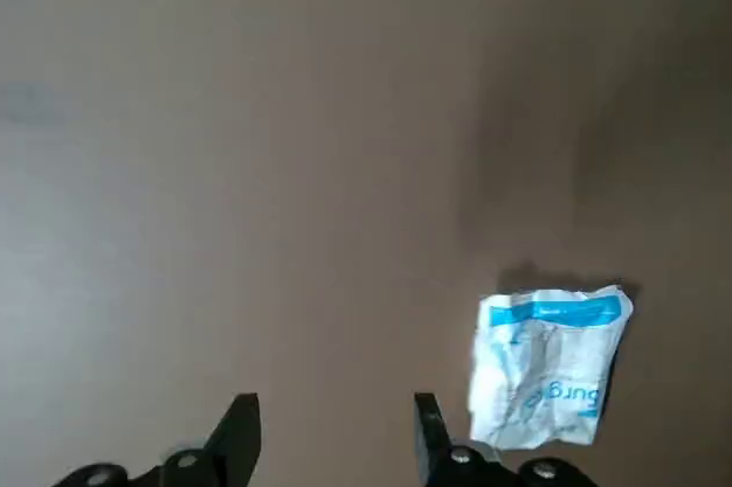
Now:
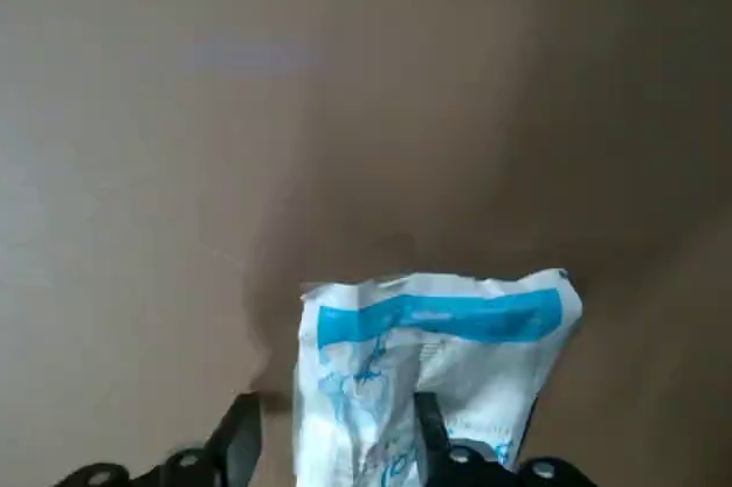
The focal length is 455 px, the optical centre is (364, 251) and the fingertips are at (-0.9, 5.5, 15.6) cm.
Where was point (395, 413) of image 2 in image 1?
[531, 366]
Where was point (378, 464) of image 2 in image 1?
[521, 397]
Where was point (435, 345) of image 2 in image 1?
[551, 329]
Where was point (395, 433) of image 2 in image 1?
[530, 381]
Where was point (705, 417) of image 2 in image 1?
out of view
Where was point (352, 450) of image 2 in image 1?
[507, 386]
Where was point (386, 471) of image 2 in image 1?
[524, 404]
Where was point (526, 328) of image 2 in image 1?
[601, 318]
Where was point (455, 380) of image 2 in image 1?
[563, 349]
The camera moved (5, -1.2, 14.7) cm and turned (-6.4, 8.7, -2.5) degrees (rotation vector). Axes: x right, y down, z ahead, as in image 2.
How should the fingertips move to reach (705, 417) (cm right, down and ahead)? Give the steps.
In image 1: out of view, so can't triangulate
Estimated depth ~ 20.4 cm
Right of the camera ~ 15.5 cm
Down from the camera ~ 7.5 cm
Offset = (right, down, depth) - fingertips = (15.5, 7.5, 20.4) - (-0.9, 5.5, 15.6) = (16.4, 2.0, 4.8) cm
Would closing now pinch that exact spot? no
